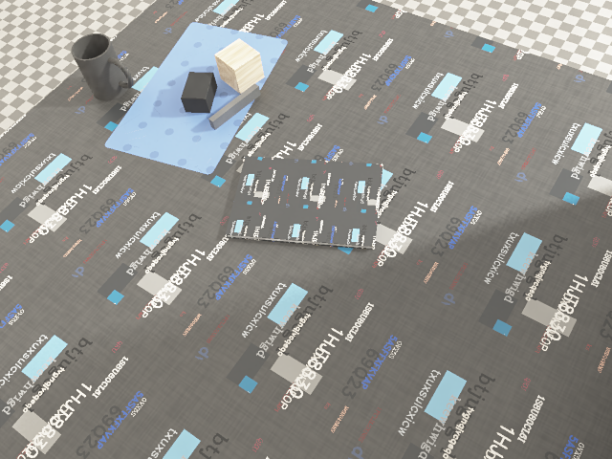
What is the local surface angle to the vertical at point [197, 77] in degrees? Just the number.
90
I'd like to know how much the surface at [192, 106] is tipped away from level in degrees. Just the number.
90
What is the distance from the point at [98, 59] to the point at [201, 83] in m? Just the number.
0.174
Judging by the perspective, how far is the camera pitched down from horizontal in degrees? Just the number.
57
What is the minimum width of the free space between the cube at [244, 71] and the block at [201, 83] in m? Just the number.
0.017
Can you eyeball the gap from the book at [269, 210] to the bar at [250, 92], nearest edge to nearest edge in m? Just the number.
0.089
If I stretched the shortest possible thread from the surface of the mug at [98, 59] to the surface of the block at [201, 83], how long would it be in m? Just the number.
0.093
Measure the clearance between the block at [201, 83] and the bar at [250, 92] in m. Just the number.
0.026
